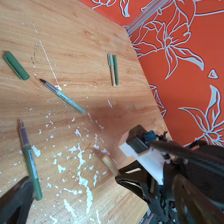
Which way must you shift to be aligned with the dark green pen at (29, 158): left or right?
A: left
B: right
A
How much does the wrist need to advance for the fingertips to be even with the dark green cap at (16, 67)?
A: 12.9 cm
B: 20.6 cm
B
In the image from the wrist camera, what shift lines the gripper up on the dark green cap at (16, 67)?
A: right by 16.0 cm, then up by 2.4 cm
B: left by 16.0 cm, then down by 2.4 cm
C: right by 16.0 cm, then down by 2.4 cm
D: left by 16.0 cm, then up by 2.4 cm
D
